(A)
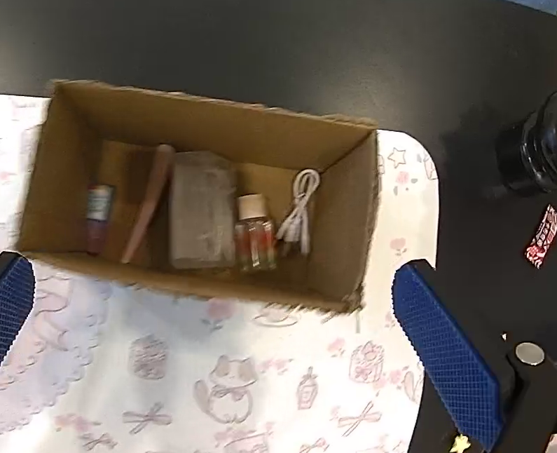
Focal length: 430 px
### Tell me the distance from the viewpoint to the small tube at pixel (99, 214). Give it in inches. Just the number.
11.8

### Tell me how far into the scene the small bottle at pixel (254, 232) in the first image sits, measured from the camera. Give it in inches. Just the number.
12.2

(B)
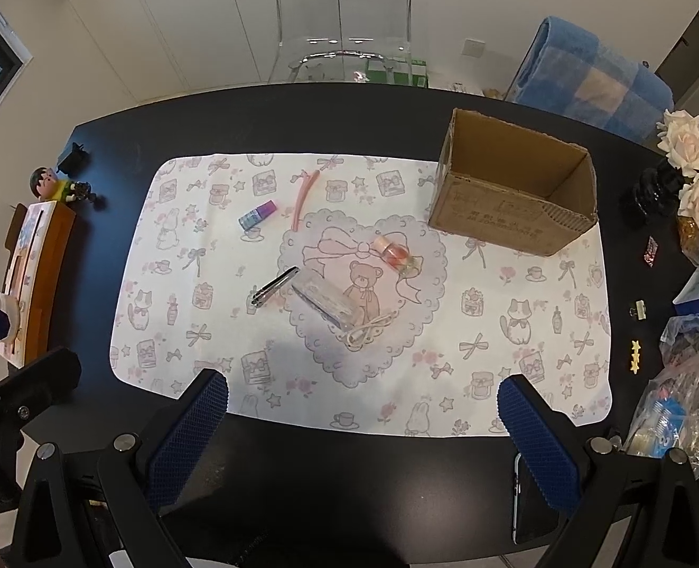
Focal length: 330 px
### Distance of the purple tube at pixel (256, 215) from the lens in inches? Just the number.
17.4

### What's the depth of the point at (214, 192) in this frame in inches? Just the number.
18.4

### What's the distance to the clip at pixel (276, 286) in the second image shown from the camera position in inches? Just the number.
17.2

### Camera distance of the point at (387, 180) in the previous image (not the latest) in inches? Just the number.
14.7

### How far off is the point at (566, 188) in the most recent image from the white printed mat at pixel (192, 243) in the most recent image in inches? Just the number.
22.1

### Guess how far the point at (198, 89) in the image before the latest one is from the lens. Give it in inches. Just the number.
14.0

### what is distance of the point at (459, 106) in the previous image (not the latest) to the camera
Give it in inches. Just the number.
15.6

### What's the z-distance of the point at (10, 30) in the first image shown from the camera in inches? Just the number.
13.1

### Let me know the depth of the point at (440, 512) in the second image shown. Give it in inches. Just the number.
14.6

